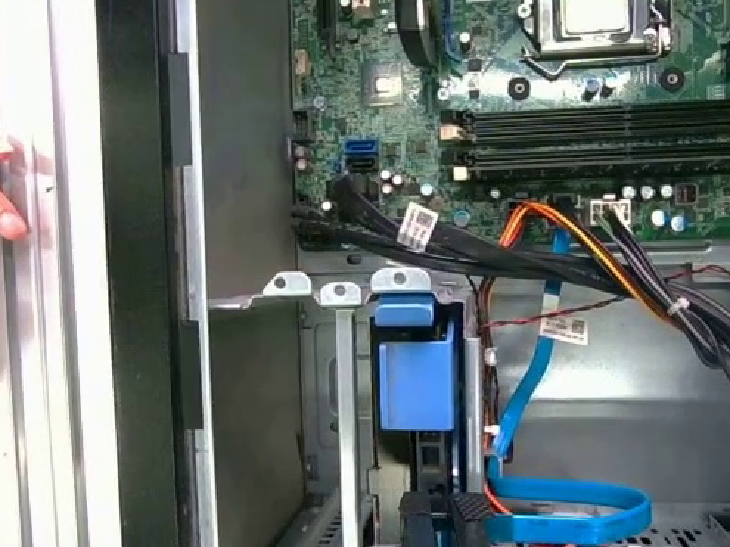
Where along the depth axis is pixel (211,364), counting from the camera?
The depth is 0.175m.
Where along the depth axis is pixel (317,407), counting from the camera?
The depth is 0.335m.
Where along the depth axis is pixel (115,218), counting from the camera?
The depth is 0.170m.
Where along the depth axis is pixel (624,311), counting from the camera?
The depth is 0.307m.
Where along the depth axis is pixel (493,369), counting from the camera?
The depth is 0.259m.
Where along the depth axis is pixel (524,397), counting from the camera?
The depth is 0.261m.
